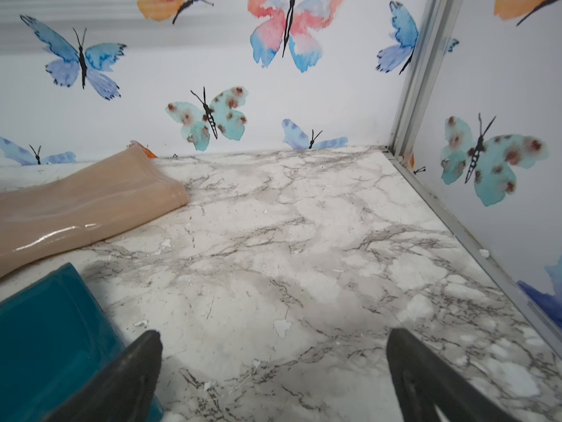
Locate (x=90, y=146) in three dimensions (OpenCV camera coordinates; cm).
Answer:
(-38.6, -12.1, 45.2)

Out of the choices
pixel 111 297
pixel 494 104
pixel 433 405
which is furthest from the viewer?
pixel 494 104

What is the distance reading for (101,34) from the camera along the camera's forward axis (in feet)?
1.162

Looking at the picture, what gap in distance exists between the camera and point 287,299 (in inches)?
8.88

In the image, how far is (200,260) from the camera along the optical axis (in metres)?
0.257

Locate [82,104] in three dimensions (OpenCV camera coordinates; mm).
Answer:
(-367, -182, 410)

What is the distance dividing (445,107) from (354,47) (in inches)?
6.75

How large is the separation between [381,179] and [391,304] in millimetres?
212

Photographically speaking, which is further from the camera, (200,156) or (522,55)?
(200,156)

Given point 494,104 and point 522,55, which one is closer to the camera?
point 522,55

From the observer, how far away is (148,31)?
358 millimetres

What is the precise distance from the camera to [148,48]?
0.370 metres

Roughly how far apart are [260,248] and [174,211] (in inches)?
5.47

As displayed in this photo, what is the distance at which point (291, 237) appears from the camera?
285 millimetres

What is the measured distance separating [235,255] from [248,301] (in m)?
0.057

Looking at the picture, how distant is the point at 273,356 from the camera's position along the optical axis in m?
0.189

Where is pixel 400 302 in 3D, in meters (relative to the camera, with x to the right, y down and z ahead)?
(0.110, 0.079, 0.227)

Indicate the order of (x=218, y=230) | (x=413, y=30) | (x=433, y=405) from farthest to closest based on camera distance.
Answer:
(x=413, y=30) > (x=218, y=230) > (x=433, y=405)

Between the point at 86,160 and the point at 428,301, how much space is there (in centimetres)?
61.7

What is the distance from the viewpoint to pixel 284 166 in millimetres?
413

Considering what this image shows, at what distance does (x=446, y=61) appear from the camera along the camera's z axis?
0.391 m

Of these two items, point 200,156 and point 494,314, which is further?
point 200,156

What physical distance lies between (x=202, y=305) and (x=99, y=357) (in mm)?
85
